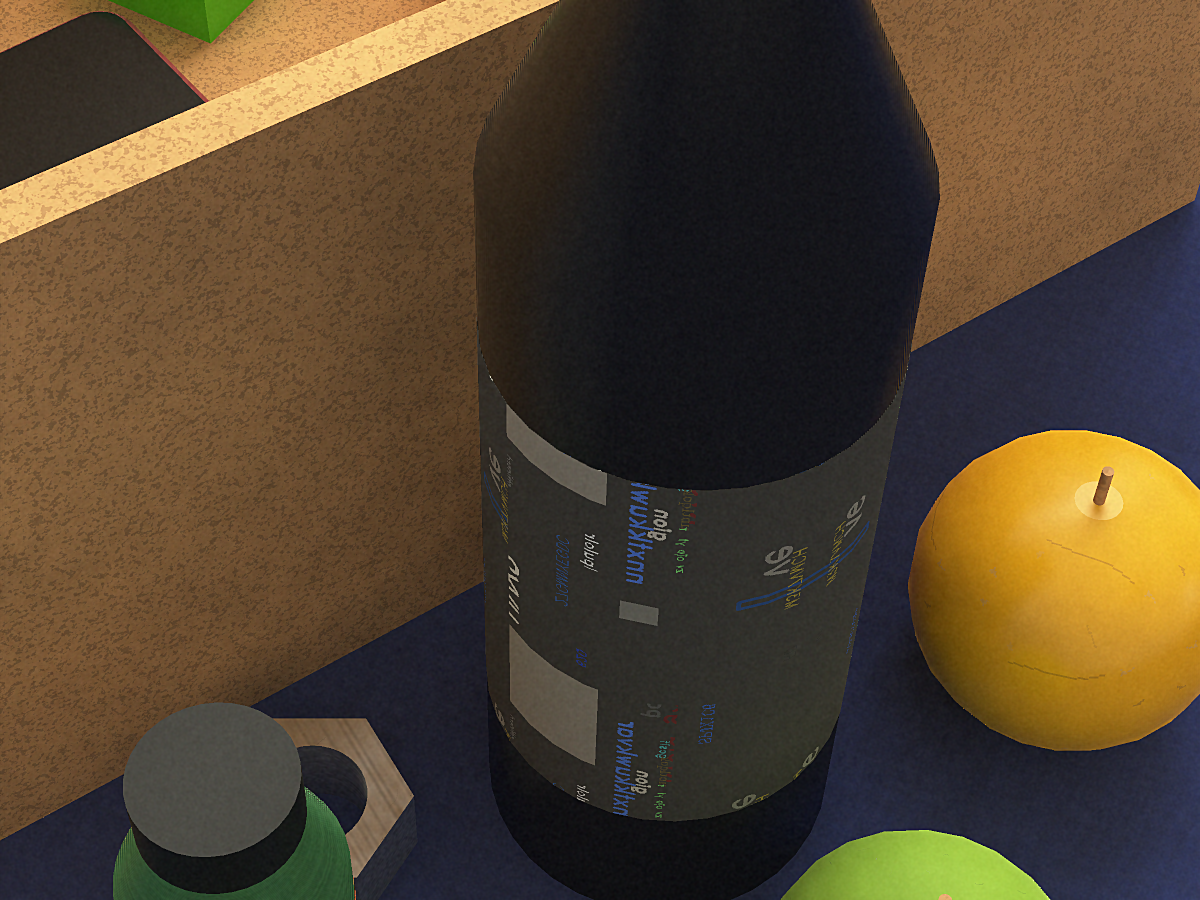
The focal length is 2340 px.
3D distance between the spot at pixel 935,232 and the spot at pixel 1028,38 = 0.057 metres
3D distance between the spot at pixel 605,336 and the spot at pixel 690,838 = 0.153 metres
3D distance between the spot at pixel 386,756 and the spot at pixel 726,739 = 0.088 metres
